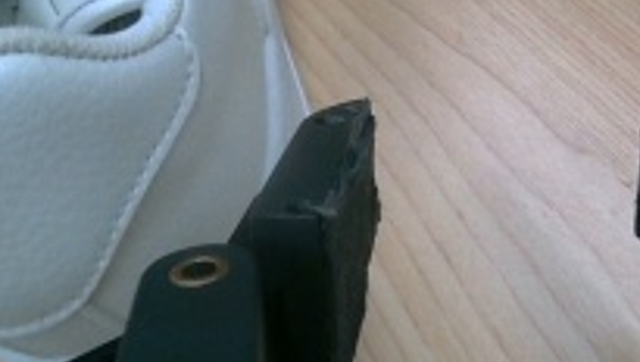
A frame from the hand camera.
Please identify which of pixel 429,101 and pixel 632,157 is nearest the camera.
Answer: Pixel 632,157
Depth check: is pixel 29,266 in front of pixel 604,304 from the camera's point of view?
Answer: Yep
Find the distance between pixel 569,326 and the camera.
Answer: ~14.4 centimetres
